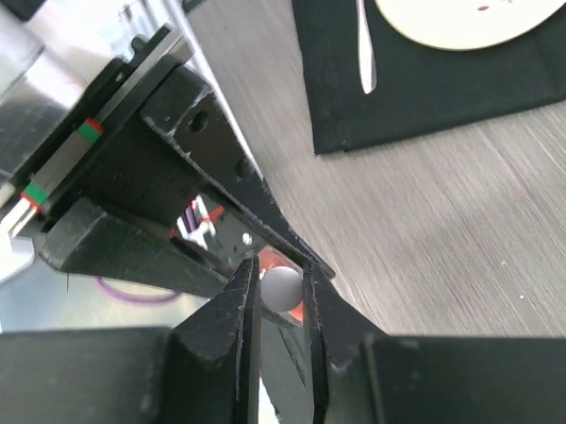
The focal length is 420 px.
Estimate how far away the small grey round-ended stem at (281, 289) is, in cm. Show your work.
Real size ≈ 1.6 cm
Edges: (281, 266), (281, 311)
Size in the image = 311 - 266 = 45 px
Distance from the camera = focal length · real size / size in the image = 420 · 1.6 / 45 = 14.9 cm
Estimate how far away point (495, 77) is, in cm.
40.2
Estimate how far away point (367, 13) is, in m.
0.46
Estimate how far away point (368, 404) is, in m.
0.04
